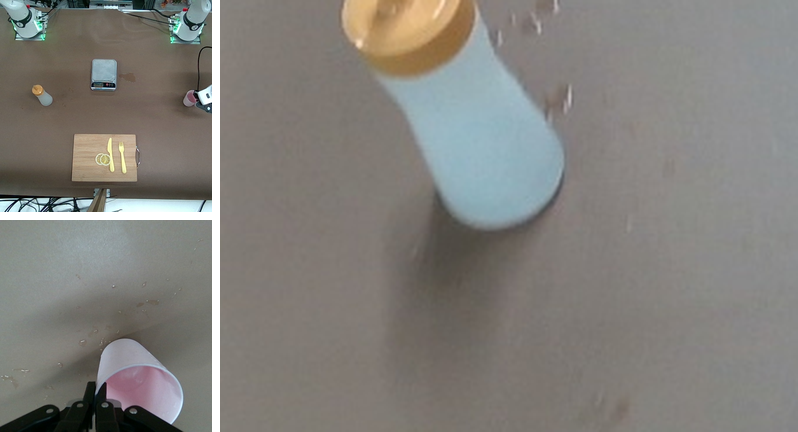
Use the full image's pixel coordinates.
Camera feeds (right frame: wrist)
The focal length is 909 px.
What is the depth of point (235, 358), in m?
0.509
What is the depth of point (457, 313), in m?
0.473
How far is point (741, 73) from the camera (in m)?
0.476
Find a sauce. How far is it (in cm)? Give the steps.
Position in the image: (460, 99)
Edge pixels: (394, 102), (492, 46)
Size in pixels = √((492 - 394)² + (102 - 46)²) = 113 px
Real size ≈ 4.8 cm
Distance = focal length · real size / size in pixels = 909 · 4.8 / 113 = 38.6 cm
